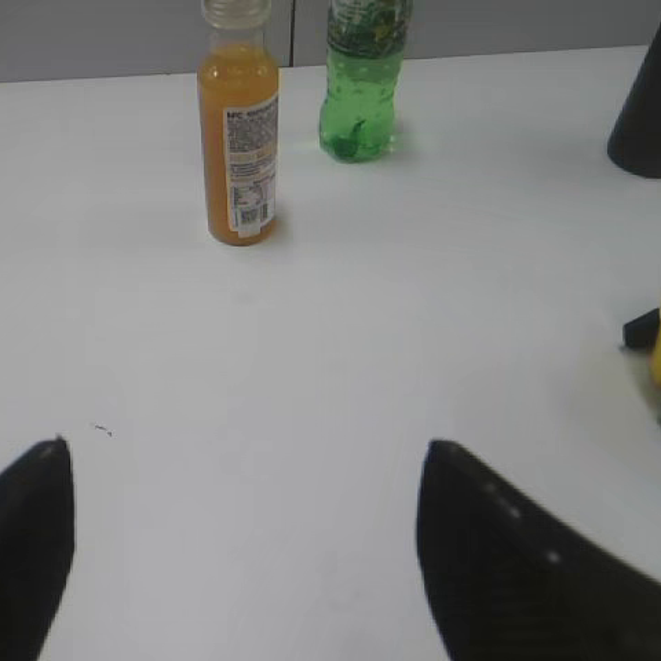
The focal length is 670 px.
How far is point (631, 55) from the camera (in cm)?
69.4
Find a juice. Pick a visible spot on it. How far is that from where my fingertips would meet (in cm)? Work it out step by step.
Where the fingertips would meet: pixel (243, 493), depth ≈ 12.0 cm
Juice: pixel (364, 83), depth ≈ 52.3 cm
Ahead = object depth − fingertip depth = 52.3 − 12.0 = 40.3 cm
Right of the fingertips ≈ 10.0 cm
Down from the fingertips ≈ -20.8 cm
Total distance = √(ahead² + right² + down²) = √(40.3² + 10.0² + (-20.8)²) = 46.4 cm
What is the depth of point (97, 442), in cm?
39.3
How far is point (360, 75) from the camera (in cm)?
51.8
